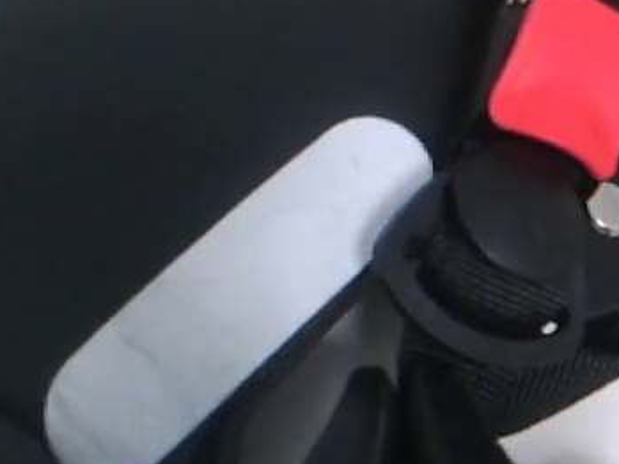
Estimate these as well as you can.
Q: In terms of distance to the camera, which is greater: the spot at (66, 23) or the spot at (270, 452)?
A: The spot at (66, 23)
Q: Which is further off, the spot at (130, 275) or the spot at (22, 6)?
A: The spot at (22, 6)
Q: What's the range from the camera to the spot at (87, 248)?
A: 12.9 cm
Q: What's the distance to the spot at (117, 66) from the camera position?
A: 14.1 cm
Q: How far apart are the spot at (117, 66) and the spot at (417, 139) in real space, point to point?
A: 4.8 cm
Q: How far is the spot at (270, 452) to the spot at (130, 275)?
A: 3.2 cm
Q: How far does the camera sit from the spot at (417, 139)?
A: 13.4 cm
Q: I'm wondering how far the spot at (87, 248) is from the spot at (22, 6).
A: 4.7 cm
